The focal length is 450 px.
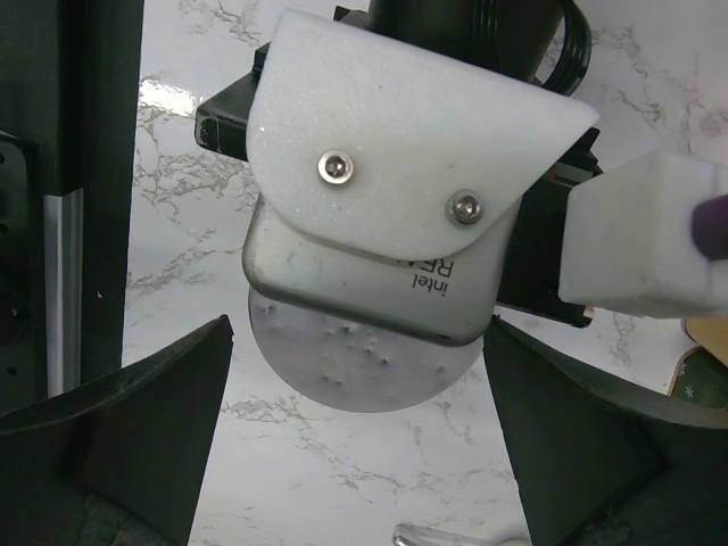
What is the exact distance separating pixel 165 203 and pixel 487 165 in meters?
0.224

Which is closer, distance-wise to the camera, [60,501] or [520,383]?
[60,501]

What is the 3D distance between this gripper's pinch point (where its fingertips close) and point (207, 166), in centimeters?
14.4

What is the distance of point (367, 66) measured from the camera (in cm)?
6.6

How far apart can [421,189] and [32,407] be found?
0.265ft

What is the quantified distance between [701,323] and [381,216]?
10.17 inches

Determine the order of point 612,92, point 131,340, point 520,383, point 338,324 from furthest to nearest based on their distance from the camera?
point 131,340
point 612,92
point 338,324
point 520,383

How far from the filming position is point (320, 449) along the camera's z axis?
31.1 centimetres

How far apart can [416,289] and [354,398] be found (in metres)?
0.106

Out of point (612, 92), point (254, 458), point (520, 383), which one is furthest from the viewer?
point (254, 458)

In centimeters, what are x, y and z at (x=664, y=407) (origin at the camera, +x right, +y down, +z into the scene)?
(5.5, 2.4, 8.0)

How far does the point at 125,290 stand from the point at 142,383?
0.204 metres

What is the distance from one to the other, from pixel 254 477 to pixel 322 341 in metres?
0.220

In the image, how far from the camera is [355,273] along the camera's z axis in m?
0.069

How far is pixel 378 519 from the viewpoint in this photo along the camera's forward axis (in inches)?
13.16

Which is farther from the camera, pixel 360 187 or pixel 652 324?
pixel 652 324

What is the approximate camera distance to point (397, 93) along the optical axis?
2.59 inches

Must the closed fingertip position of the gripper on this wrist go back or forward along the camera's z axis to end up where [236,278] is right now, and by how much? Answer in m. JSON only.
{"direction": "forward", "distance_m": 0.114}

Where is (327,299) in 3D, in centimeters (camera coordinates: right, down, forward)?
(-0.6, 0.4, 7.0)

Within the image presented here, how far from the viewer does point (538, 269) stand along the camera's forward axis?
0.075 m

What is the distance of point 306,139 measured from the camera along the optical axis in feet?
0.213

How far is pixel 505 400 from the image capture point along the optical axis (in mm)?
130

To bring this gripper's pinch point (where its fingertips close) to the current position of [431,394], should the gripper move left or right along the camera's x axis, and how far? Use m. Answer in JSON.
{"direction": "right", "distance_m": 0.027}

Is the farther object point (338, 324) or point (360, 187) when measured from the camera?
point (338, 324)

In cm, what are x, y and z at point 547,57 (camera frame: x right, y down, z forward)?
(8.8, -10.2, 20.9)

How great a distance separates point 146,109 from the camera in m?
0.229

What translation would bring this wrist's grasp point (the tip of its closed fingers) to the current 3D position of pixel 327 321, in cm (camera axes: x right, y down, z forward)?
(-1.0, -0.5, 0.4)
